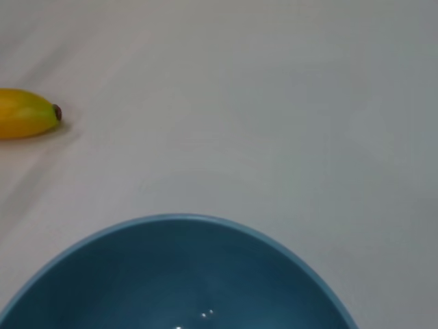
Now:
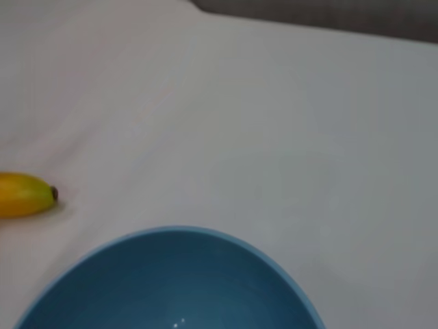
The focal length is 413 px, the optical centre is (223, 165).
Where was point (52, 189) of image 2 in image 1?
[54, 108]
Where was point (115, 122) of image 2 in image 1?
[122, 32]
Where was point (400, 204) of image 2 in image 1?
out of view
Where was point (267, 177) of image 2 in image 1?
[298, 98]
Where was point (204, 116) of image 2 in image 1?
[224, 25]
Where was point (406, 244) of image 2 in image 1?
out of view
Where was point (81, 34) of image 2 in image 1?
out of view
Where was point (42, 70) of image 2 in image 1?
out of view
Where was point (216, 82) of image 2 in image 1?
out of view
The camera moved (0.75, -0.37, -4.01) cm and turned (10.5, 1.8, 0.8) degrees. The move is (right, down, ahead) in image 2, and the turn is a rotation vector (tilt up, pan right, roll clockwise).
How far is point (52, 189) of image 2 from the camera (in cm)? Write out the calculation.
Match in image 1: (54, 108)
Lens distortion: small
Corrected for the turn = (54, 108) rotated by (-10.5, -1.8, -0.8) degrees = (40, 186)
Shift in x = 40 − 52 = -12 px
Pixels from centre = 40 − 223 = -183 px
Depth = (focal length × move right − pixels from centre × move ahead) / shift = (413 × 0.75 − (-183) × (-4.01)) / (-12) = (309.75 − 733.83) / (-12) = -424.08 / (-12) = 35.3 cm
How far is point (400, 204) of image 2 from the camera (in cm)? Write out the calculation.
Match in image 1: out of view, so can't triangulate
Depth ≈ 29.7 cm
